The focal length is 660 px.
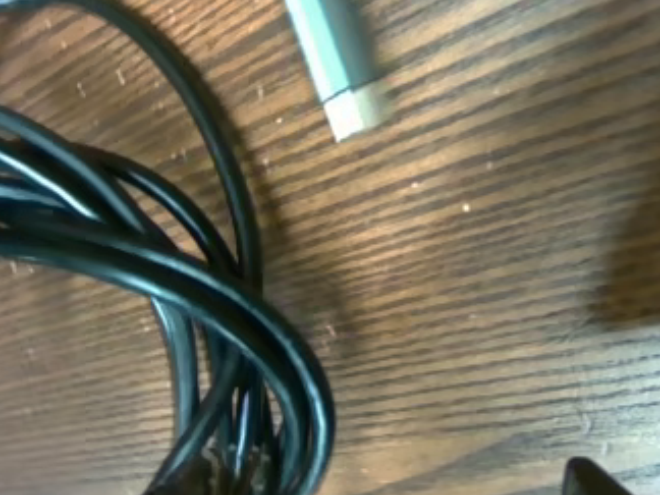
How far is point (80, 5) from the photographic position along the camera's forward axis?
0.143m

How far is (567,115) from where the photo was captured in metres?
0.102

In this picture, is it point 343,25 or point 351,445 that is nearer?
point 343,25

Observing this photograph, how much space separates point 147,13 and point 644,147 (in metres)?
0.099

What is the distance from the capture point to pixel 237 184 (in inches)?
5.43

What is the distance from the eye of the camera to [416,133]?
116 mm

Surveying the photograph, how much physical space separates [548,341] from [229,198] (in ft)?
0.229

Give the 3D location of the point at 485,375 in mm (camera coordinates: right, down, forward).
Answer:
(31, 25, 127)

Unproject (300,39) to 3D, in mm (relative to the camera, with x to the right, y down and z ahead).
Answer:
(-5, -37, 119)

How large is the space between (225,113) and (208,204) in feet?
0.070

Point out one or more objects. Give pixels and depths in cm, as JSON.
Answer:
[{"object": "silver-tipped plug", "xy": [326, 56], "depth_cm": 11.7}]

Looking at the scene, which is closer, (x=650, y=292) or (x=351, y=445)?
(x=650, y=292)

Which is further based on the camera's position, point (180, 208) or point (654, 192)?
point (180, 208)

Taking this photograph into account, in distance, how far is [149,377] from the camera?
17.8cm

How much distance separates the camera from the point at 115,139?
154 mm

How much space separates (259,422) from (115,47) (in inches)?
3.28

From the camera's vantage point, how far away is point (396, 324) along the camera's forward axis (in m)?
0.133

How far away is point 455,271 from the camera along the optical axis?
12.2 centimetres
